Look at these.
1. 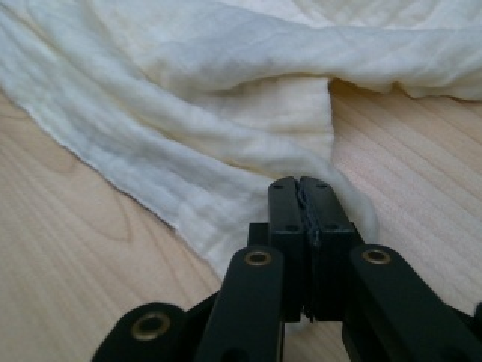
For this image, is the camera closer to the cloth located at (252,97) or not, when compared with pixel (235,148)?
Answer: No.
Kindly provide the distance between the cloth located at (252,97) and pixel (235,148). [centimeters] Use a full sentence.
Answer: The distance separating the cloth located at (252,97) and pixel (235,148) is roughly 3.2 centimetres.
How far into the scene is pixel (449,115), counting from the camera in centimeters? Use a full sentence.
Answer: From where the picture was taken, pixel (449,115) is about 12.4 centimetres away.
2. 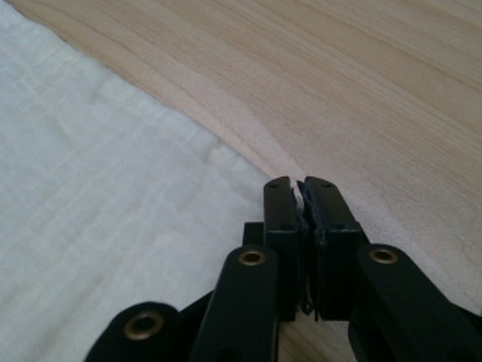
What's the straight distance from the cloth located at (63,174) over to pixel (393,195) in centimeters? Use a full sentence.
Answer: The estimated distance from pixel (393,195) to the cloth located at (63,174) is 12.6 centimetres.
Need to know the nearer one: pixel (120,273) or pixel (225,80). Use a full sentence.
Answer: Of pixel (120,273) and pixel (225,80), nearest the camera position is pixel (120,273).
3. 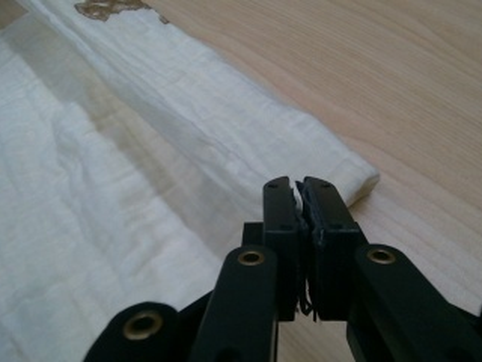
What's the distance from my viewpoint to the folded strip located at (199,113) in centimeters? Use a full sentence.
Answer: The estimated depth of the folded strip located at (199,113) from the camera is 18.6 centimetres.
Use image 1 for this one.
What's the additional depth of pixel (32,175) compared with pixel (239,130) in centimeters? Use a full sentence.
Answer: Measured from the camera, pixel (32,175) sits behind pixel (239,130) by 2.7 centimetres.
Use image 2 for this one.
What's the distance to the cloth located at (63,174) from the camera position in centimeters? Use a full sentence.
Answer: The distance between the lens and the cloth located at (63,174) is 13.3 centimetres.
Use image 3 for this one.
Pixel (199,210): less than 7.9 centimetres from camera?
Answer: No.
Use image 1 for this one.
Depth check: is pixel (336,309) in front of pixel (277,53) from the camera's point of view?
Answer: Yes.
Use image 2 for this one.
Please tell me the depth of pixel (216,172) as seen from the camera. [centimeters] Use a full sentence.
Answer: Pixel (216,172) has a depth from the camera of 12.7 centimetres.
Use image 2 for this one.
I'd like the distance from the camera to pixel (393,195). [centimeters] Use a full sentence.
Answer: The distance from the camera to pixel (393,195) is 11.6 centimetres.
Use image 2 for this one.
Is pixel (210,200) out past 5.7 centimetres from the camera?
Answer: Yes.
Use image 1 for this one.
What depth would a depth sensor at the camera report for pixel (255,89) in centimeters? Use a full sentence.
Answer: Pixel (255,89) appears at a camera distance of 13.2 centimetres.
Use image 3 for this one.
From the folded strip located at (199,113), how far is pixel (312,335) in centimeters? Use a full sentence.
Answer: The Euclidean distance from the folded strip located at (199,113) to pixel (312,335) measures 12.6 centimetres.
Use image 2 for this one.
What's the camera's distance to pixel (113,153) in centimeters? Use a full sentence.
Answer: Relative to the camera, pixel (113,153) sits at a depth of 13.5 centimetres.
